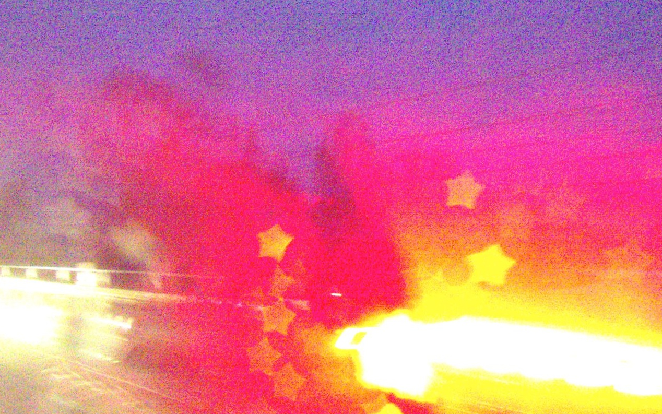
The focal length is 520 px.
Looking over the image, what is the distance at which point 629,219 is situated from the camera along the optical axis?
7.18ft

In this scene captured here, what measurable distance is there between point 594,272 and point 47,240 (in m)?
77.3

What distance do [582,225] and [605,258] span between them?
0.18 metres

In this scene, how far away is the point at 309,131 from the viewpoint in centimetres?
227

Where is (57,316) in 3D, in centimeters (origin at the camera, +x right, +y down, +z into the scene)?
(-662, 258, 1225)

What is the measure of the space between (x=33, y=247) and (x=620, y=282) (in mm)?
77355

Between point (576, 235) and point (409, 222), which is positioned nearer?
point (576, 235)

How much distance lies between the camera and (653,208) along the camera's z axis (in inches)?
84.7

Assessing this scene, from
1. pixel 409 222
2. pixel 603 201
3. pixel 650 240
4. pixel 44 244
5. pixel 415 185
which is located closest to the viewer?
pixel 650 240

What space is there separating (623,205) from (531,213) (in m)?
0.38

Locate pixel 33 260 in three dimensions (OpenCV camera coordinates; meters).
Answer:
(-39.54, 6.85, 67.33)

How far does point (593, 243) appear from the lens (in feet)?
7.02

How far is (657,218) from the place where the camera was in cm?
218

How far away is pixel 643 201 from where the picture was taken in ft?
6.91

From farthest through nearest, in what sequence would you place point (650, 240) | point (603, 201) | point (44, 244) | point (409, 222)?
point (44, 244) → point (409, 222) → point (603, 201) → point (650, 240)

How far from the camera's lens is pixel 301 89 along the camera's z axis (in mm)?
2105

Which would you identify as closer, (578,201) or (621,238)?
(621,238)

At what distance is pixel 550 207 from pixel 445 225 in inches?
34.2

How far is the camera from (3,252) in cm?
6532

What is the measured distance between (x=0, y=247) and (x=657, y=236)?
77.8m

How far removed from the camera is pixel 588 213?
91.5 inches

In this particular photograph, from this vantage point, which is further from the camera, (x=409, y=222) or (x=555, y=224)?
(x=409, y=222)

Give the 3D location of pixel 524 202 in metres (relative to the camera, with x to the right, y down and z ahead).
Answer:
(0.88, -0.02, 2.41)
